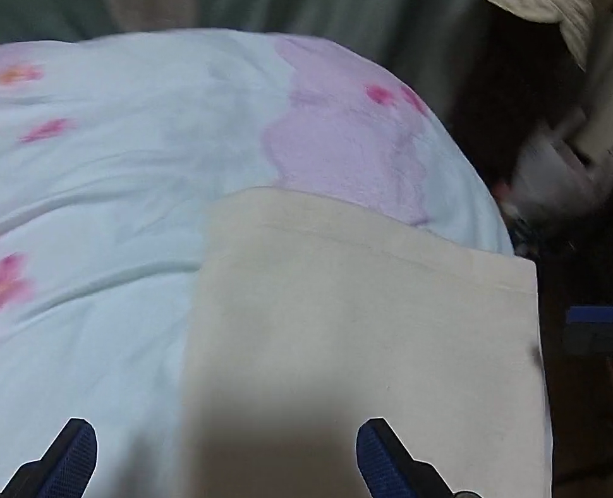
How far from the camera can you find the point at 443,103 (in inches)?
49.75

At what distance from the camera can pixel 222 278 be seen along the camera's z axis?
0.19m

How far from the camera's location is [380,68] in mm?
368

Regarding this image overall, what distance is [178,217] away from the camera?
214 mm

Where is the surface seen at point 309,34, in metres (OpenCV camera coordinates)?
(0.041, -0.664, 1.067)

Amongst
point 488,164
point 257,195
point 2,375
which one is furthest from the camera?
point 488,164

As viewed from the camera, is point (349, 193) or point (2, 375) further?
point (349, 193)

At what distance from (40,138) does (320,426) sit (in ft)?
0.87

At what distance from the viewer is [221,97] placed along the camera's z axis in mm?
283

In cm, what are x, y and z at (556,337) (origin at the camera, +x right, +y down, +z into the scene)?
(79.6, 22.3, 100.6)

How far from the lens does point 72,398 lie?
5.54 inches

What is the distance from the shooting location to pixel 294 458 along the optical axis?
15.0 centimetres

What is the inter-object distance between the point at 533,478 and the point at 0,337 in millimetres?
321

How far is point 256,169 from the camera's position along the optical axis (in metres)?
0.24

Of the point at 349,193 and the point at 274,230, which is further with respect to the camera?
the point at 349,193

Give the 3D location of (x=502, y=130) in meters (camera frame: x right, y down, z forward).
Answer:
(0.634, -0.395, 1.088)

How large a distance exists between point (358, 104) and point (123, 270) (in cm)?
23.6

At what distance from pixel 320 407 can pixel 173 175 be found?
0.16 metres

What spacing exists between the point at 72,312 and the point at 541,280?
1.13 meters

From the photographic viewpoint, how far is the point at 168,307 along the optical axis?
0.18 metres

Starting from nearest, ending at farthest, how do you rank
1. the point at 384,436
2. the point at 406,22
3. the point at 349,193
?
the point at 384,436 < the point at 349,193 < the point at 406,22

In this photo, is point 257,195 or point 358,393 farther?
point 257,195

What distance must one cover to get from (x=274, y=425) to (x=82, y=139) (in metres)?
0.22
